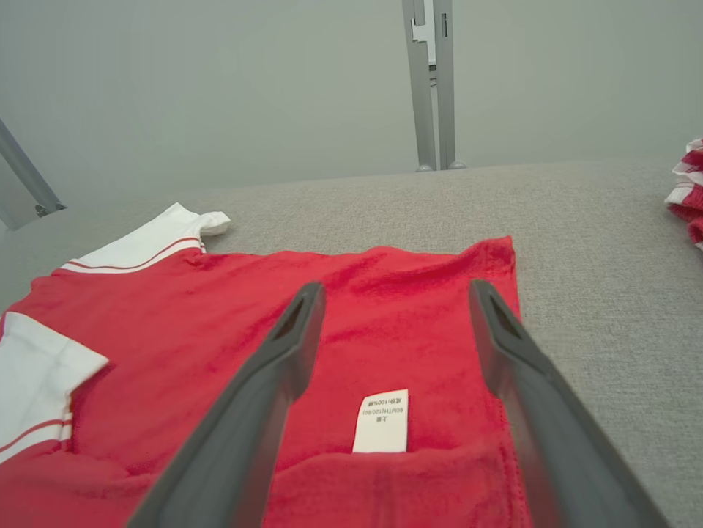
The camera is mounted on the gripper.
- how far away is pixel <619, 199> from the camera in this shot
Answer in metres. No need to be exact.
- Somewhere near 0.31 metres.
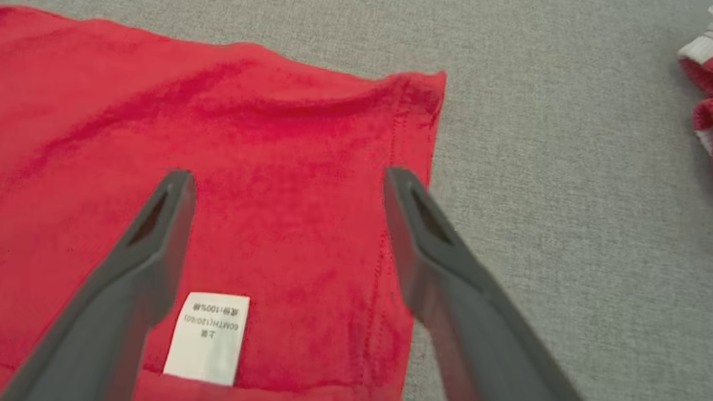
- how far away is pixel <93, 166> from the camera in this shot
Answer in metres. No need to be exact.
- Somewhere near 0.20 metres.
